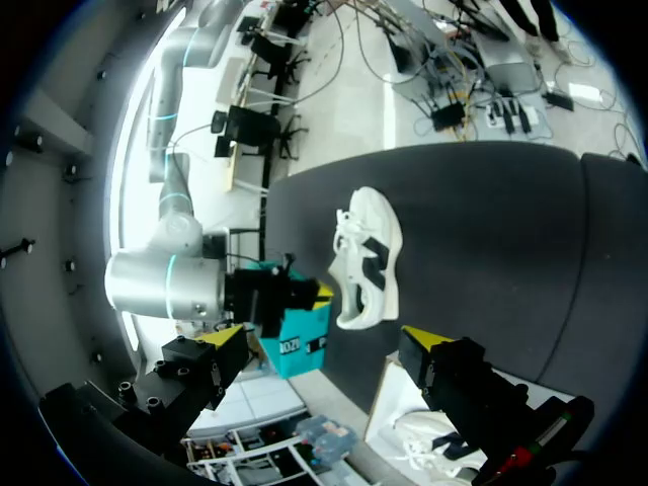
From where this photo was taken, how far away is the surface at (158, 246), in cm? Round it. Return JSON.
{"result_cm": 26}
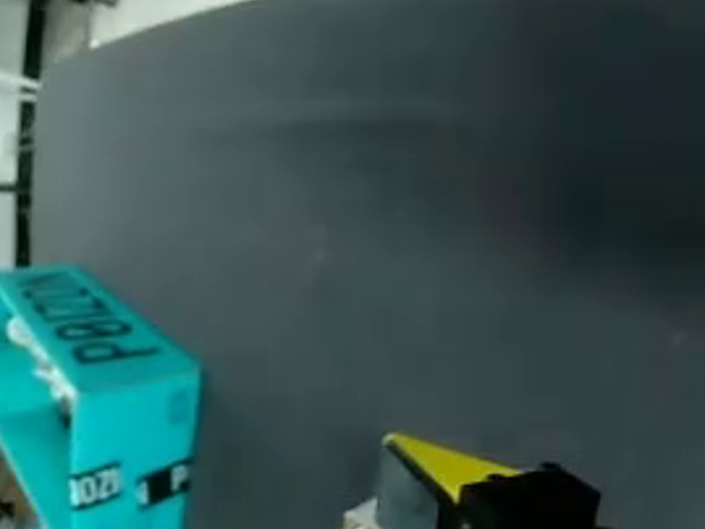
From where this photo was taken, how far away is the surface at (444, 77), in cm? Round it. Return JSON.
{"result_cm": 39}
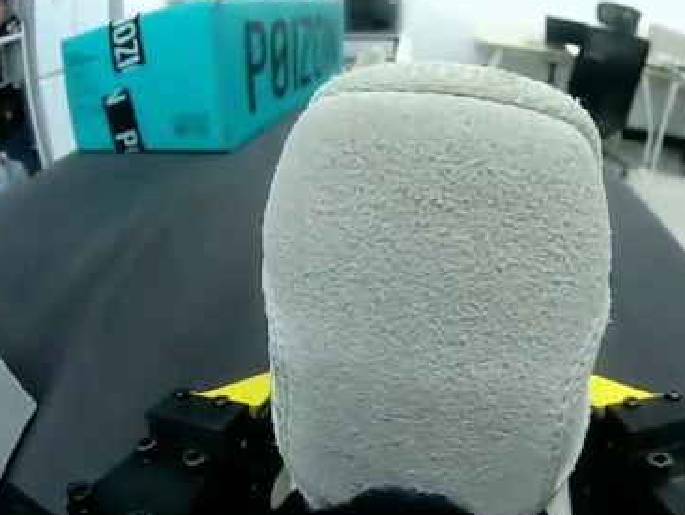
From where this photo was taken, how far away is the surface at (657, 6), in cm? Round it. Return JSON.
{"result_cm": 197}
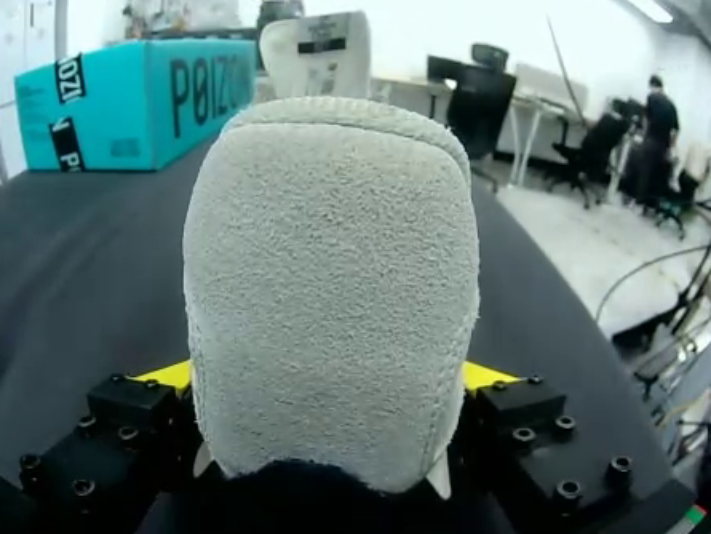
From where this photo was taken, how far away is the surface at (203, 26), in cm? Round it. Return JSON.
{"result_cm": 208}
